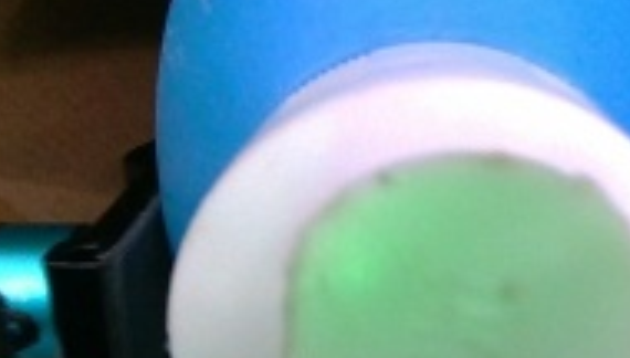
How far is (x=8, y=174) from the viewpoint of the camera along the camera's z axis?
10.7 cm

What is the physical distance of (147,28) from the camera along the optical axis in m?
0.180

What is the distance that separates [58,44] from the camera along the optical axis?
0.468ft

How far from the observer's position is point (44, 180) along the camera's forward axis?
11.2 centimetres

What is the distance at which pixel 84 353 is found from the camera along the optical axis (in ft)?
0.235

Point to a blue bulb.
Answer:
(429, 14)

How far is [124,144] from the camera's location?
0.445 feet
